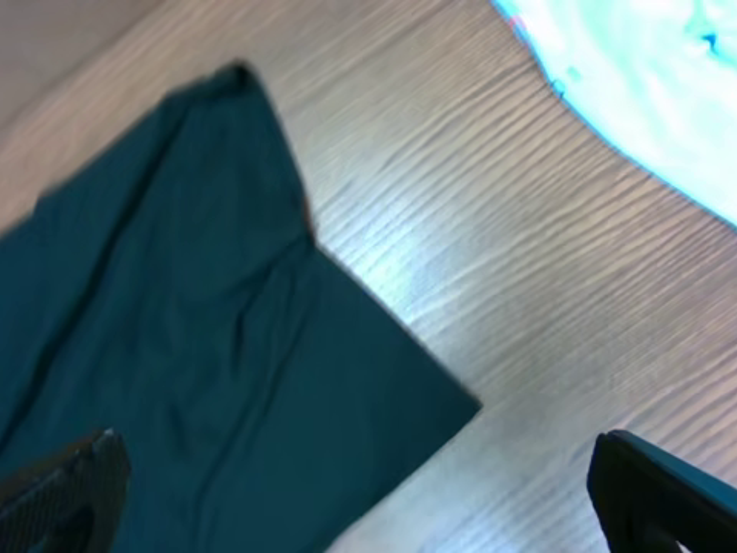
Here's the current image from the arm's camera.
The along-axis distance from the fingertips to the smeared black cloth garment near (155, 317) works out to 32 cm.
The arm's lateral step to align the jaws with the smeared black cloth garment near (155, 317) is 18 cm left.
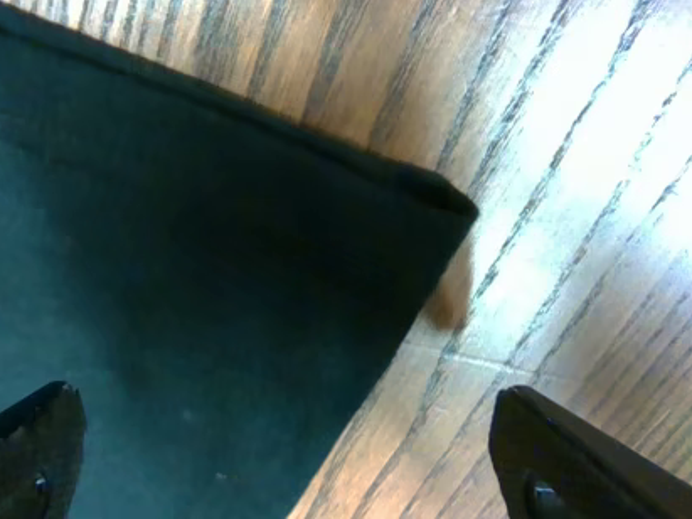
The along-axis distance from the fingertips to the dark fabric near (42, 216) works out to 2 cm.
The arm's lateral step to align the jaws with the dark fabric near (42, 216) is 5 cm left.
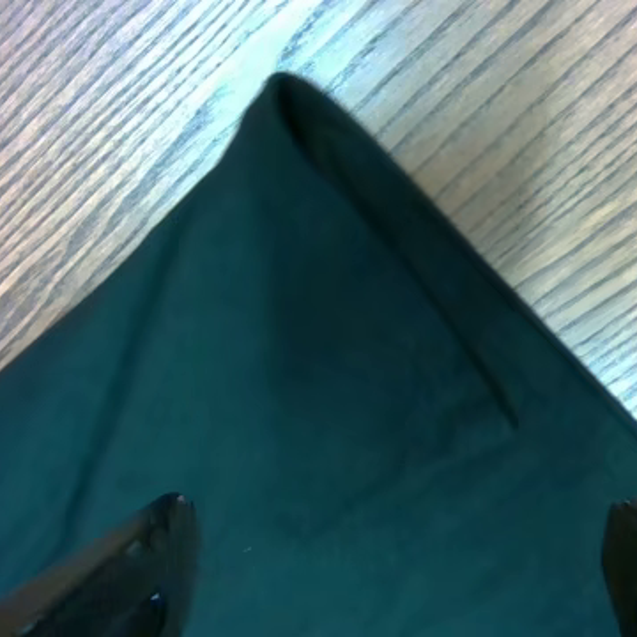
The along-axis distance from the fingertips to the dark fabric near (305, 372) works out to 13 cm.
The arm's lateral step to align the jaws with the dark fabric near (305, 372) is 4 cm left.
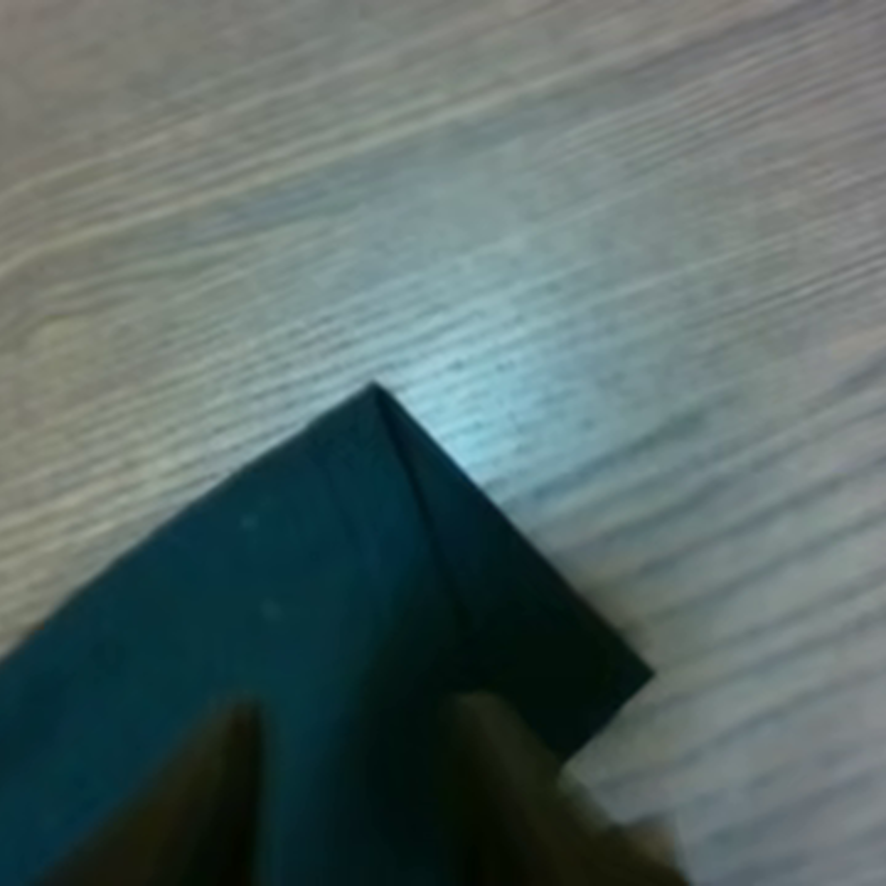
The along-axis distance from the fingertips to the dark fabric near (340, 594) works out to 9 cm.
